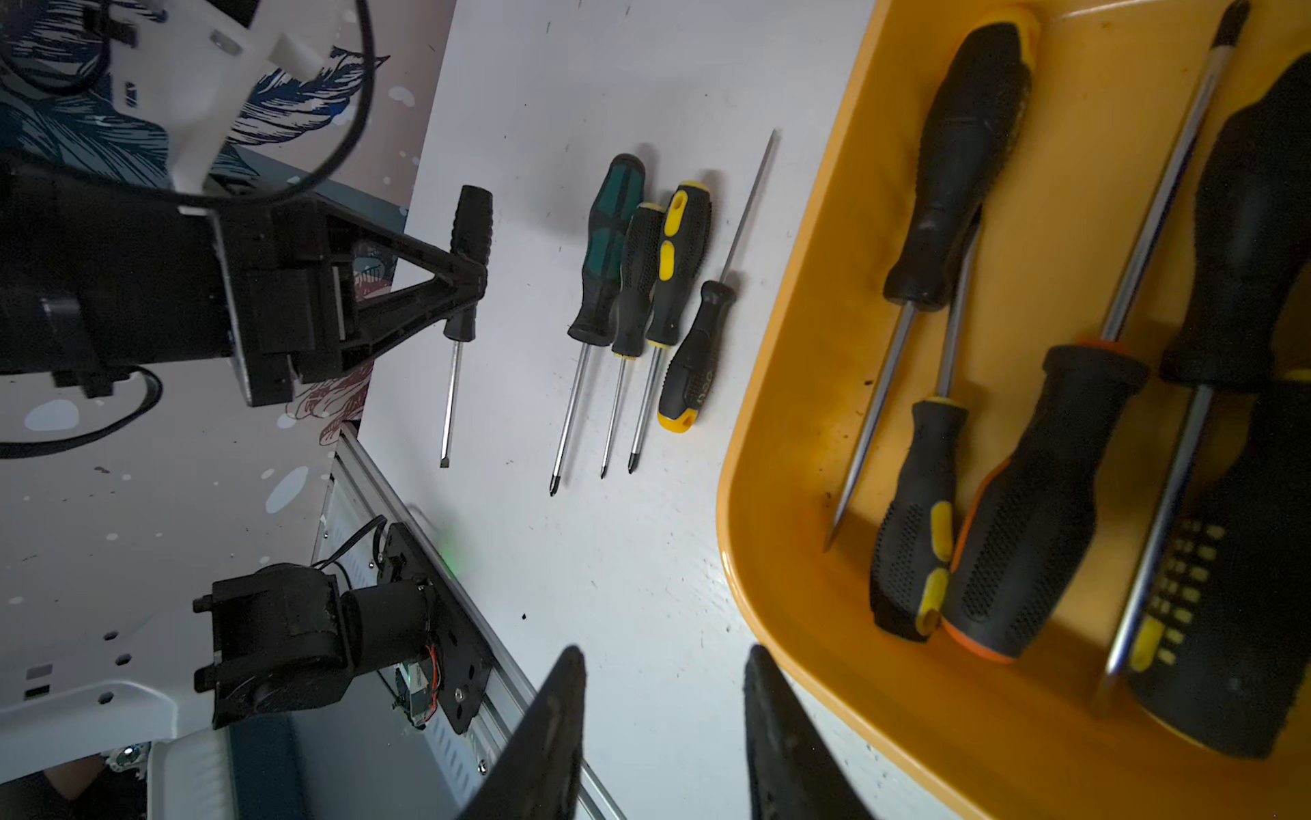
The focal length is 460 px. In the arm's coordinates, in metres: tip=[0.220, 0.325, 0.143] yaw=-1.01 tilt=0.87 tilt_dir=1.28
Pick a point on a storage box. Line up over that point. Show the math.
Storage box: at (773, 568)
Going straight down, the gripper lands at: (832, 582)
Error right in the picture ≈ -0.016 m
Error up in the picture ≈ 0.005 m
Picture right, in the arm's axes = (cos(yaw), sin(yaw)) = (cos(-1.01), sin(-1.01)) = (0.532, -0.847)
Picture up, in the arm's axes = (-sin(yaw), cos(yaw)) = (0.847, 0.532)
Move = error right · picture right + error up · picture up = -0.016 · (0.532, -0.847) + 0.005 · (0.847, 0.532) = (-0.004, 0.016) m
New position = tip + move = (0.220, 0.325) + (-0.004, 0.016) = (0.216, 0.341) m
Length of the move = √((-0.004)² + 0.016²) = 0.016 m
Lined up before moving (within 0.02 m)? 0.016 < 0.02, so yes
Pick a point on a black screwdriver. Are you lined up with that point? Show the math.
Black screwdriver: at (474, 219)
Going straight down, the gripper lands at: (832, 582)
Error right in the picture ≈ -0.131 m
Error up in the picture ≈ 0.149 m
Picture right, in the arm's axes = (cos(yaw), sin(yaw)) = (cos(-1.01), sin(-1.01)) = (0.532, -0.847)
Picture up, in the arm's axes = (-sin(yaw), cos(yaw)) = (0.847, 0.532)
Move = error right · picture right + error up · picture up = -0.131 · (0.532, -0.847) + 0.149 · (0.847, 0.532) = (0.057, 0.190) m
New position = tip + move = (0.220, 0.325) + (0.057, 0.190) = (0.277, 0.515) m
Length of the move = √(0.057² + 0.190²) = 0.198 m
Lined up (within 0.02 m)? 0.198 ≥ 0.02, so no
